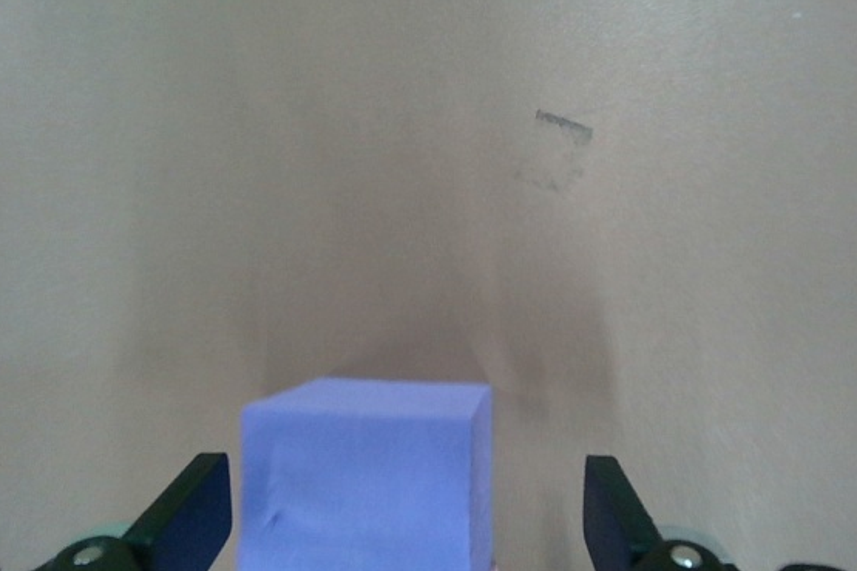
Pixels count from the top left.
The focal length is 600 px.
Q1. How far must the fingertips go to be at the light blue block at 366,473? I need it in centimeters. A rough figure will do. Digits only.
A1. 3

